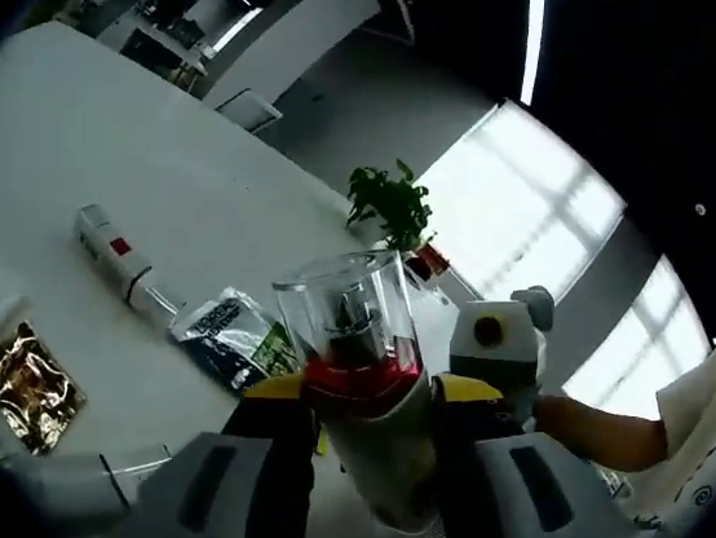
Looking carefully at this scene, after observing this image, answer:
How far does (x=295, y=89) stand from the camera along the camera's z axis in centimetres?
299.1

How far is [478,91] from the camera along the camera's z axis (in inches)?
89.98

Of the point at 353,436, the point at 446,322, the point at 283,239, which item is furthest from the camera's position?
the point at 446,322

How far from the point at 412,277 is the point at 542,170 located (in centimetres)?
194.4

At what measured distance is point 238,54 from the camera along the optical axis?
5.829 feet

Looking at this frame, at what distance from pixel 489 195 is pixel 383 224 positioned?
1.763m

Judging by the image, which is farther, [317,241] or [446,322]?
[446,322]

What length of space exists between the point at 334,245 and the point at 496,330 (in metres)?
0.570

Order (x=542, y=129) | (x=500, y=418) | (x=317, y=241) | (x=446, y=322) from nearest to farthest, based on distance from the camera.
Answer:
(x=500, y=418)
(x=317, y=241)
(x=446, y=322)
(x=542, y=129)

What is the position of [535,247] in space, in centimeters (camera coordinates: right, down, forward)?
(159.8, -17.1, 208.3)

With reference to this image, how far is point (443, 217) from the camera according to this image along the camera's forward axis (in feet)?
7.878

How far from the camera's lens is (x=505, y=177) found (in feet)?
7.226

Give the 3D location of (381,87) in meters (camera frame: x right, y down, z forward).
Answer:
(0.249, -2.083, 2.634)

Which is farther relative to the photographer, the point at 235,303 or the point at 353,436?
the point at 235,303

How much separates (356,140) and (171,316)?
9.510 feet

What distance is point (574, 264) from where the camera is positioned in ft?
6.310

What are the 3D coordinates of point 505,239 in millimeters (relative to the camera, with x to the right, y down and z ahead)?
(1329, -248, 2191)

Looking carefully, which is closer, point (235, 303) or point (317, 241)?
point (235, 303)

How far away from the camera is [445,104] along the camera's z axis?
94.64 inches

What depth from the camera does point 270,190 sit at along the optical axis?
2.132 ft

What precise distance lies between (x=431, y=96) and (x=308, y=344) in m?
3.132

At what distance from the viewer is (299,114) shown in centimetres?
295.2

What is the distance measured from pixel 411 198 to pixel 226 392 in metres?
0.936
